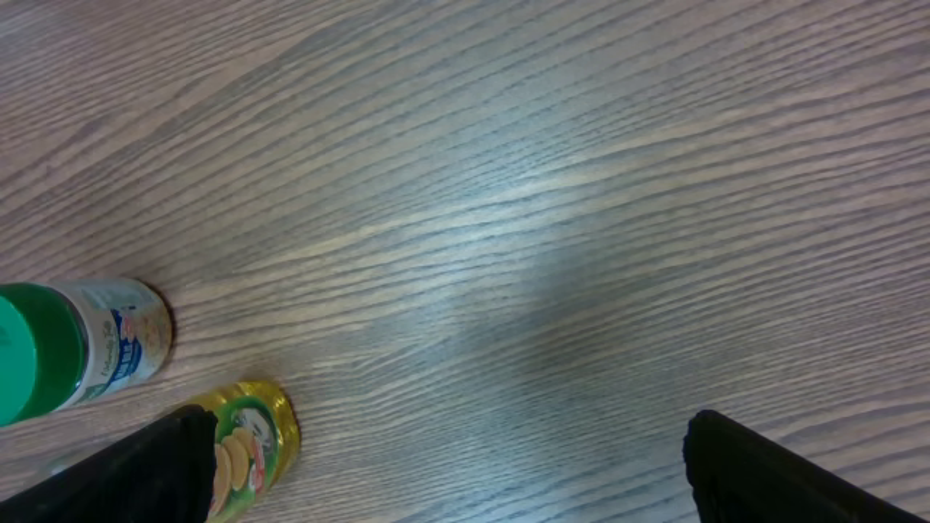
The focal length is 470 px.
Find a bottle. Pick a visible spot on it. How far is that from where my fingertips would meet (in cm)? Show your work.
Where the fingertips would meet: at (459, 432), depth ≈ 9.5 cm
Bottle: at (85, 327), depth ≈ 23.0 cm
Ahead = object depth − fingertip depth = 23.0 − 9.5 = 13.5 cm
Right of the fingertips ≈ -18.5 cm
Down from the fingertips ≈ -0.1 cm
Distance = √(ahead² + right² + down²) = √(13.5² + (-18.5)² + (-0.1)²) = 22.9 cm
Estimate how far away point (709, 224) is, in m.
0.246
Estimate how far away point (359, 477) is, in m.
0.274
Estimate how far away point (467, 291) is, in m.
0.264
